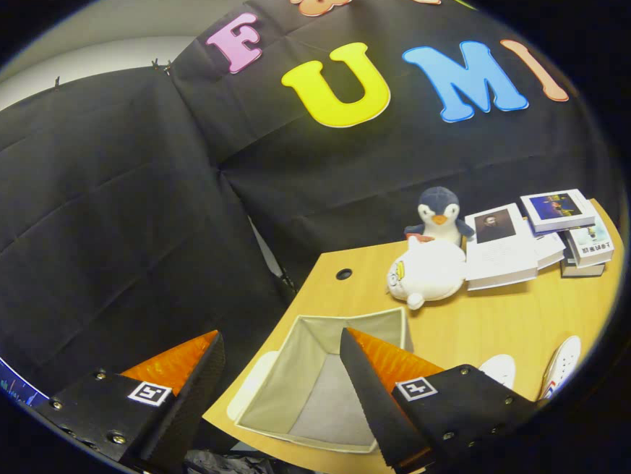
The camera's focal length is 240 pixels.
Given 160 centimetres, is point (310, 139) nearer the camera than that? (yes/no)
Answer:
Yes
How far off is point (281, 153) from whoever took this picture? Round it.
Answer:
87 centimetres
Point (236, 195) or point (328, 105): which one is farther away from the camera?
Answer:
Point (236, 195)
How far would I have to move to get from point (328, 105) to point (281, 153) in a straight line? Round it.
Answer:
29 centimetres
